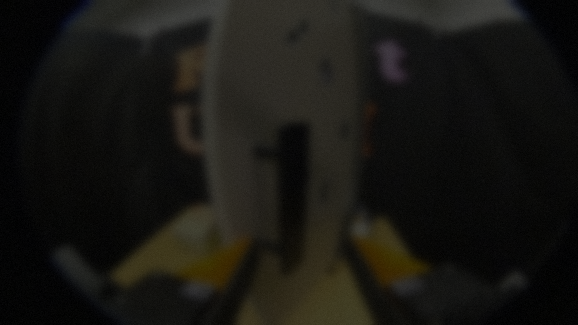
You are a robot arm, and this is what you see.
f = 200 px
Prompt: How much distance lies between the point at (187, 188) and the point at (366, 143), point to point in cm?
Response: 96.0 cm.

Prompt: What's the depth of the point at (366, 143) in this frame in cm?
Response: 84.1 cm.

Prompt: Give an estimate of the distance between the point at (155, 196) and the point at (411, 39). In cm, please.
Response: 171.8 cm.

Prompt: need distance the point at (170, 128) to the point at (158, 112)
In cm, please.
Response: 14.0 cm.

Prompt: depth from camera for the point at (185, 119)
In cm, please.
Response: 86.9 cm.

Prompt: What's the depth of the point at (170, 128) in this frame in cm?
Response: 89.0 cm.

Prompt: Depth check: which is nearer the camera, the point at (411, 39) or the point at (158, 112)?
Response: The point at (411, 39).

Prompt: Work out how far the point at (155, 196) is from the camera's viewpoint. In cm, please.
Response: 93.4 cm.

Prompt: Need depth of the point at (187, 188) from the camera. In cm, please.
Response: 96.8 cm.

